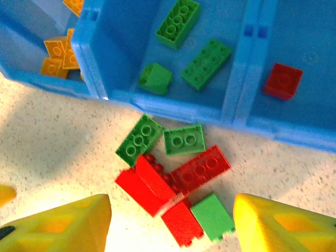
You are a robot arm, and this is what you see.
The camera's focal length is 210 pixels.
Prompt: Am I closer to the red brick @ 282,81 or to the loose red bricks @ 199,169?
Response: The loose red bricks is nearest.

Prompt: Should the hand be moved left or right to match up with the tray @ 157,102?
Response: I'd say left.

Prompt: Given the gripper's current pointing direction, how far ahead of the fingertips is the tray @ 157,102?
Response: Estimated 5.8 inches.

